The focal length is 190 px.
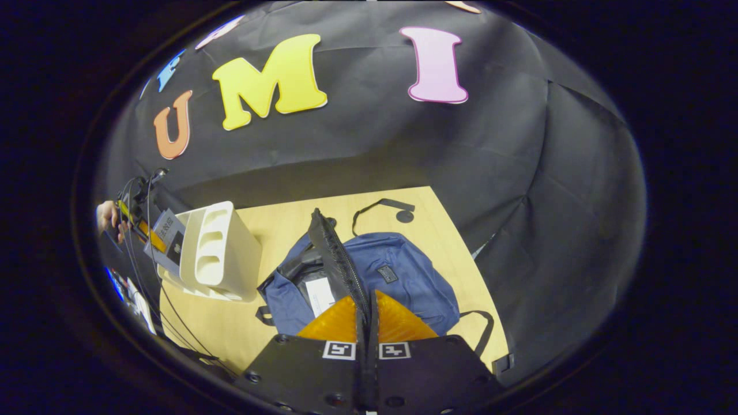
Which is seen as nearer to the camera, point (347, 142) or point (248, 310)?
point (248, 310)

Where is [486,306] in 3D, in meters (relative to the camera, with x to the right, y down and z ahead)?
(0.292, 0.220, 0.347)

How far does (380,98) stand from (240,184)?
0.564 meters

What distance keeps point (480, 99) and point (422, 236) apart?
1.634 feet

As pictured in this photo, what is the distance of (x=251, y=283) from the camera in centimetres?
40.7

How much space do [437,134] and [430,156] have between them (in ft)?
0.301

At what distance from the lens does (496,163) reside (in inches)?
19.91

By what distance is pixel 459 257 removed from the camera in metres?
0.459

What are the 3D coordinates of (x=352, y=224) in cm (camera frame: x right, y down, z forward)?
(-3.8, -0.4, 57.3)

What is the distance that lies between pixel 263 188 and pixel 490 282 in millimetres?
1182

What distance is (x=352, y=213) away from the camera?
611 millimetres

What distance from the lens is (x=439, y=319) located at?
30.2 centimetres

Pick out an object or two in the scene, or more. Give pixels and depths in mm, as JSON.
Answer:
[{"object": "wooden table", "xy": [277, 225], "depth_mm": 597}, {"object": "blue schoolbag", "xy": [398, 276], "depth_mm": 390}, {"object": "pale book", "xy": [320, 295], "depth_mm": 399}]

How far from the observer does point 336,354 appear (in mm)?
61

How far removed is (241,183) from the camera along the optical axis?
1.850 feet

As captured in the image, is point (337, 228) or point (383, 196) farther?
point (383, 196)

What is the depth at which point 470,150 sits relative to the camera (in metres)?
0.498

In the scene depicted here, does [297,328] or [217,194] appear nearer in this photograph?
[297,328]
